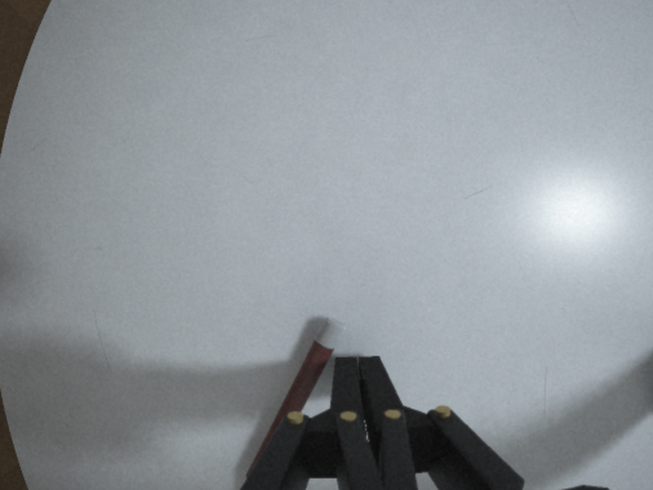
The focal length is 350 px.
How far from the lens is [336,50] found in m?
0.15

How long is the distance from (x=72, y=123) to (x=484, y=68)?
8.67 inches

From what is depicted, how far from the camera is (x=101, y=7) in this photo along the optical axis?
0.14 metres

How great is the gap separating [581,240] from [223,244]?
0.594ft

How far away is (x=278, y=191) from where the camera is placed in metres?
0.15

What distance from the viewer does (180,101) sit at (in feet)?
0.48

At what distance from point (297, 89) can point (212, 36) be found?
5.5 cm

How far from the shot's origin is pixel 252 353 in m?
0.15

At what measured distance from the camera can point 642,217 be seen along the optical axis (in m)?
0.15

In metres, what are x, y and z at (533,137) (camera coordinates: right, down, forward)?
(0.105, -0.055, 0.148)

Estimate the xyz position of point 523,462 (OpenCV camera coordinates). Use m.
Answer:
(0.115, 0.130, 0.155)

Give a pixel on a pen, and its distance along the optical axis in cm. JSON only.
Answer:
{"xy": [306, 377], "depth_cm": 14.2}

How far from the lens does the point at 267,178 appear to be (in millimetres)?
149

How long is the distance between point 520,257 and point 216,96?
6.49 inches

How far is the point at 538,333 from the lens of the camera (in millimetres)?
152
